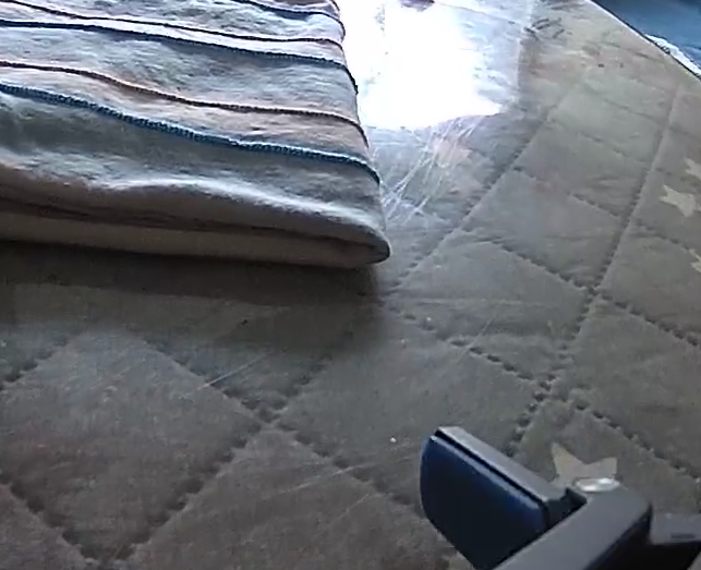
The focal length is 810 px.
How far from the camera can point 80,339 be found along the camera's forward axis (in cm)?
19.6

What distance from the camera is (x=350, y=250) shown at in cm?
23.4

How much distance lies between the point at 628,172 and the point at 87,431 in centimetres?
25.2

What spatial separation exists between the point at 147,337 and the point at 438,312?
8.4 centimetres

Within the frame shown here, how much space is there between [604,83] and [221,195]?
0.892 ft

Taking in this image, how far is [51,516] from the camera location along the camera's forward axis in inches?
6.06

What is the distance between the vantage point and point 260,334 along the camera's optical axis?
0.211 metres

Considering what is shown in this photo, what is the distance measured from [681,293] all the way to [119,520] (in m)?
0.200

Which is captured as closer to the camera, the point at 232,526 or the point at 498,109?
the point at 232,526

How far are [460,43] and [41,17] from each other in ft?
0.740

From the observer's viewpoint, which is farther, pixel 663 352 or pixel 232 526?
pixel 663 352

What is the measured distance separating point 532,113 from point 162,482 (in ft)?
0.858

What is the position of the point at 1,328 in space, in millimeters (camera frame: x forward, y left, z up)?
(193, 88, -12)

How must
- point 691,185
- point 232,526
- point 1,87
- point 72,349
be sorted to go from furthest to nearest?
1. point 691,185
2. point 1,87
3. point 72,349
4. point 232,526

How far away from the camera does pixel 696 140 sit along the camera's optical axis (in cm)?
37.8

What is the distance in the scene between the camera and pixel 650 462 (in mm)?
200

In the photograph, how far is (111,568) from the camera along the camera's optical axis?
0.148 meters

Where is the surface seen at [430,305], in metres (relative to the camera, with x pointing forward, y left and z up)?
(0.235, -0.023, -0.006)

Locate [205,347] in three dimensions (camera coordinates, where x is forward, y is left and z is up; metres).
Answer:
(0.203, 0.037, -0.016)

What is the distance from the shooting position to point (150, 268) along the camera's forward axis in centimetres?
22.4

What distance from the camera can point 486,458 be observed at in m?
0.124

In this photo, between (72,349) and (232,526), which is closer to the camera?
(232,526)

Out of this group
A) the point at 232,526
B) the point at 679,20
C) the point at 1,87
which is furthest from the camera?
the point at 679,20
